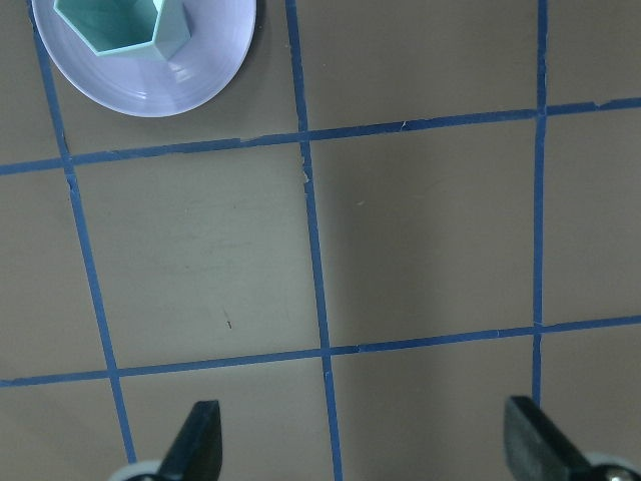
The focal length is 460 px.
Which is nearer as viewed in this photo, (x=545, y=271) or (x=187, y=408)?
(x=545, y=271)

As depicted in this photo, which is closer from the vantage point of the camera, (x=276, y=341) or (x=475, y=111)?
(x=475, y=111)

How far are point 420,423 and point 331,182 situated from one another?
0.30 m

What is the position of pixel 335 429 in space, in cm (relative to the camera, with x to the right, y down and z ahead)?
(1.4, 22.2, 55.1)

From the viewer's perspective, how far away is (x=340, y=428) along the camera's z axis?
55.1 cm

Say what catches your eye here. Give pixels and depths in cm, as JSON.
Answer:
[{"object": "plate", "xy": [189, 74], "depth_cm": 44.9}, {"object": "cup", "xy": [115, 25], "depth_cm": 41.5}]

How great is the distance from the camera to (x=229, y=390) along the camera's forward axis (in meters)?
0.54

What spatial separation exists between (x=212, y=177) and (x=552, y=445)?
41.9 centimetres

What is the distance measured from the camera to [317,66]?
0.46 metres

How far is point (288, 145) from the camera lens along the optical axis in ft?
1.55

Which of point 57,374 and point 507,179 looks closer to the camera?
point 507,179

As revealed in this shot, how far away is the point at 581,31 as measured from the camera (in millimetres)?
450

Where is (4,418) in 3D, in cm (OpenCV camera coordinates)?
(-37.3, 20.6, 54.1)

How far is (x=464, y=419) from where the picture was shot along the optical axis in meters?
0.55

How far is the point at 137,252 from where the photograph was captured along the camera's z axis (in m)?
0.50

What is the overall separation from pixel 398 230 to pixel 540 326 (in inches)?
7.83

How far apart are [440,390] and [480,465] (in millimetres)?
118

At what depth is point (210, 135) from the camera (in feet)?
1.54
